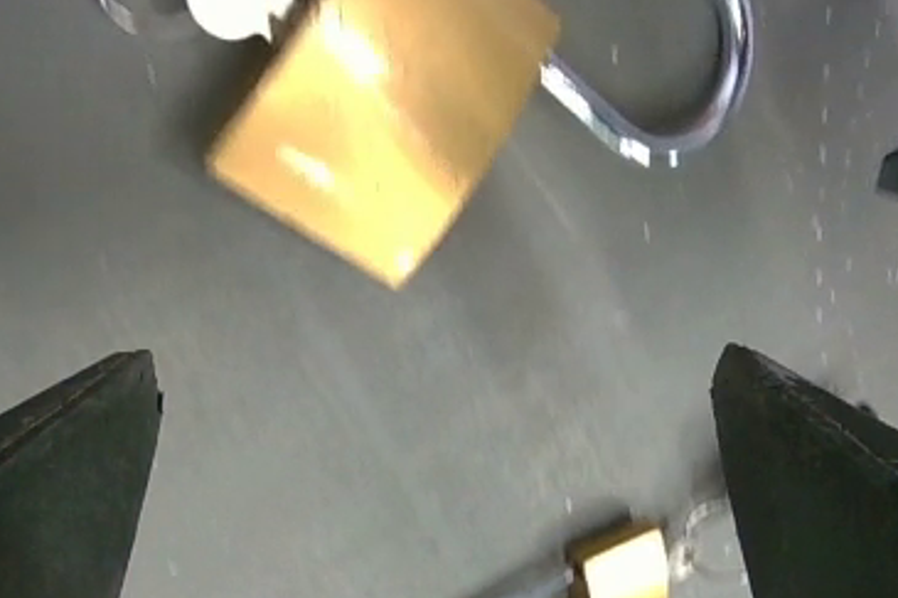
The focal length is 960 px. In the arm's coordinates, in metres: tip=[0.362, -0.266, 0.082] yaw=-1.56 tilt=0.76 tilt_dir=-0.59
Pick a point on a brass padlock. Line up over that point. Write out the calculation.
Brass padlock: pixel (389, 102)
Where the gripper would land: (291, 272)
Error right in the picture ≈ 0.014 m
Error up in the picture ≈ 0.037 m
Picture right, in the arm's axes = (cos(yaw), sin(yaw)) = (cos(-1.56), sin(-1.56)) = (0.011, -1.000)
Picture up, in the arm's axes = (-sin(yaw), cos(yaw)) = (1.000, 0.011)
Move = error right × picture right + error up × picture up = 0.014 × (0.011, -1.000) + 0.037 × (1.000, 0.011) = (0.037, -0.014) m
New position = tip + move = (0.362, -0.266) + (0.037, -0.014) = (0.399, -0.280) m
Length of the move = √(0.037² + (-0.014)²) = 0.040 m
Lined up already (within 0.02 m)? 0.040 ≥ 0.02, so no
